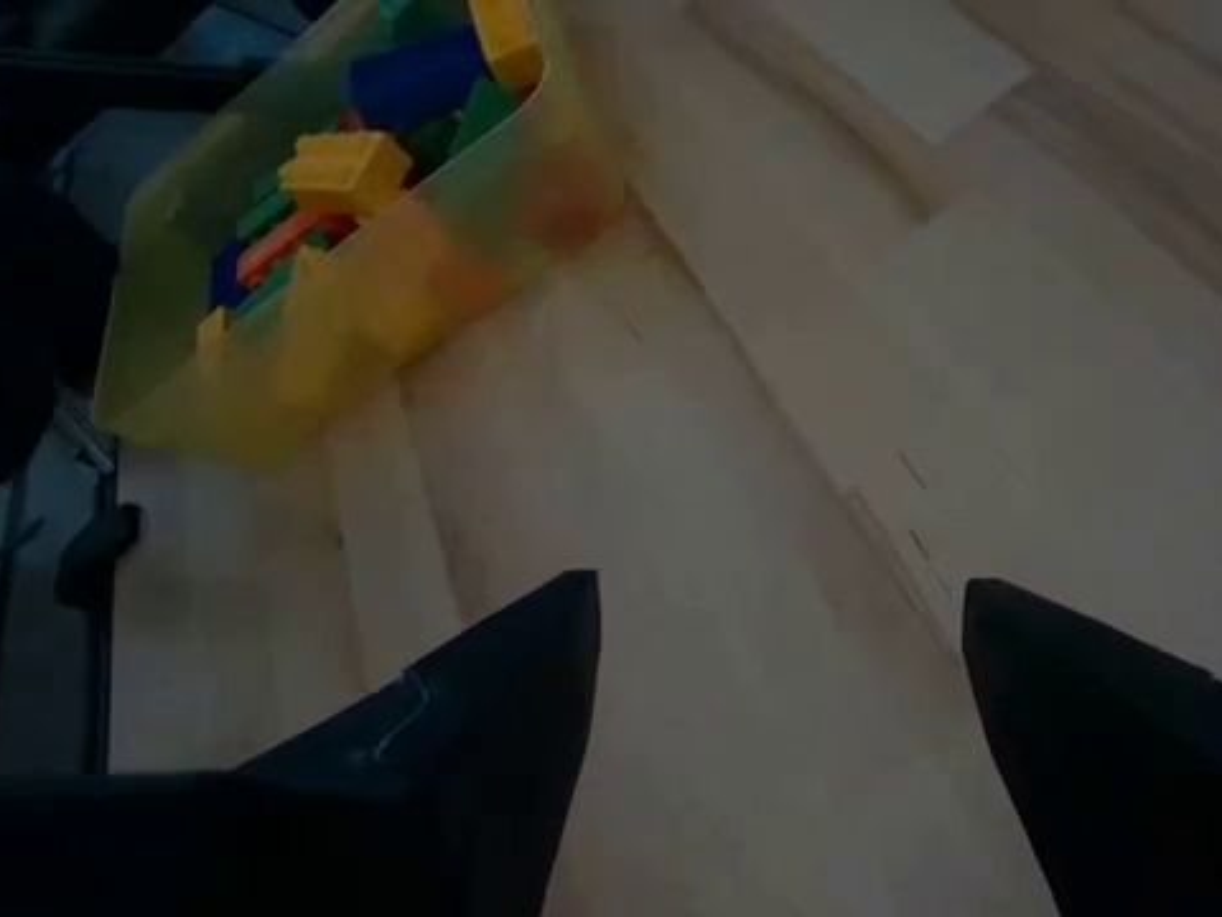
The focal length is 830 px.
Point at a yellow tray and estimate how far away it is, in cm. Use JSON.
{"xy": [238, 398], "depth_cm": 36.5}
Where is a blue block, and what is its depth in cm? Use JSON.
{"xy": [408, 80], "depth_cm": 36.8}
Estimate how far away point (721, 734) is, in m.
0.233
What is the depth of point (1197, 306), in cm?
21.9
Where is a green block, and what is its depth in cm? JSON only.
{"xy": [273, 207], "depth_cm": 42.0}
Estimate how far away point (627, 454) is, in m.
0.292
